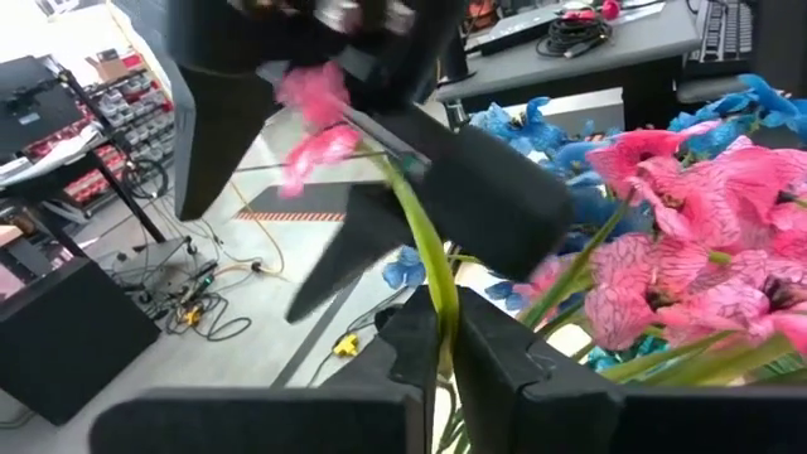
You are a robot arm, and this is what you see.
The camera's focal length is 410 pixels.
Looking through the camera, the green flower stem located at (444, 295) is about nine centimetres away.
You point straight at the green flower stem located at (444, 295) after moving zero centimetres to the left and one centimetre up.
